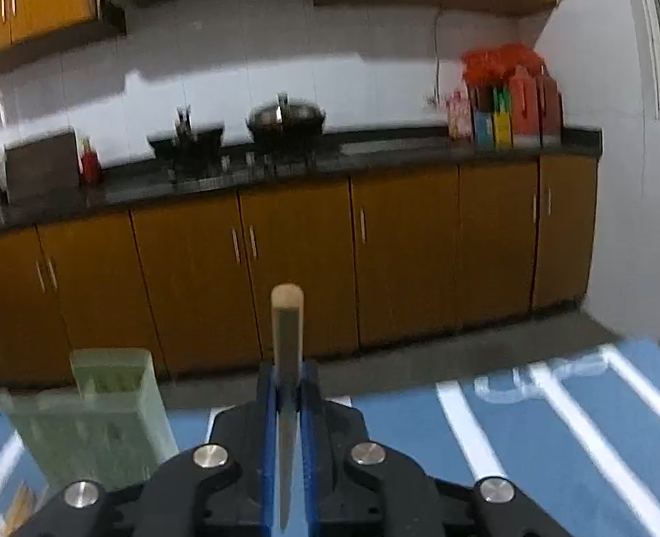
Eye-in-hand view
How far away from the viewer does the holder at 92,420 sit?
0.253 metres.
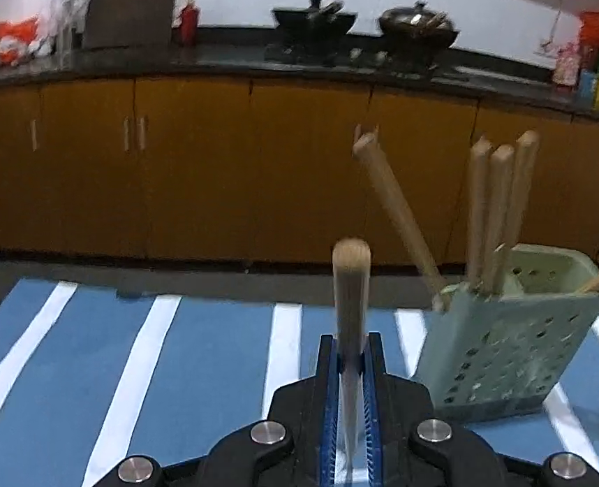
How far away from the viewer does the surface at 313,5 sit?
1.354 metres.
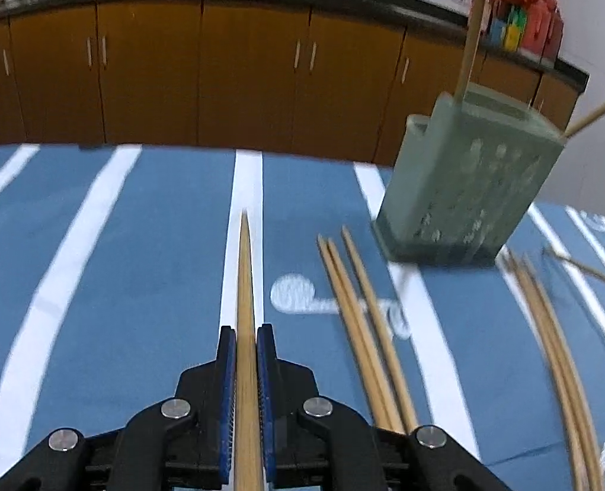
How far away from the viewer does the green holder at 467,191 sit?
0.259 metres.
